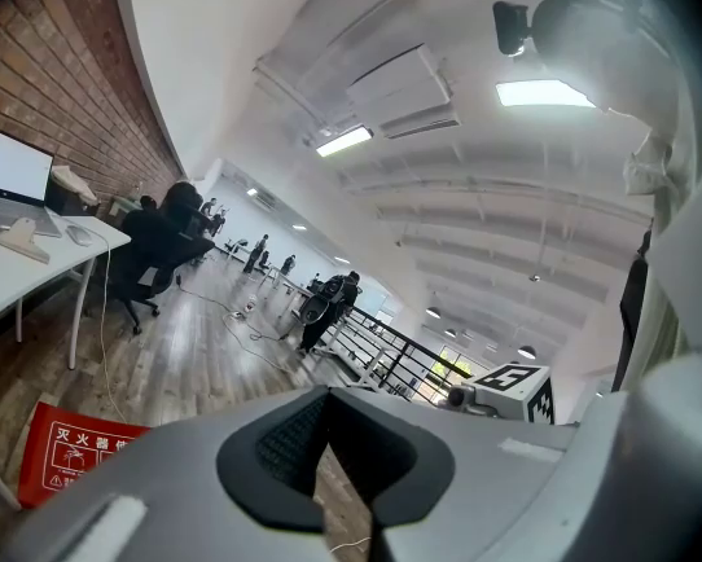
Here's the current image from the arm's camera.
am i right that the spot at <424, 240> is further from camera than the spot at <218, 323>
yes
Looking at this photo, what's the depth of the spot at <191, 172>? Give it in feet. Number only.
7.9
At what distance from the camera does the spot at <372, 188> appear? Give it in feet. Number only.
13.3
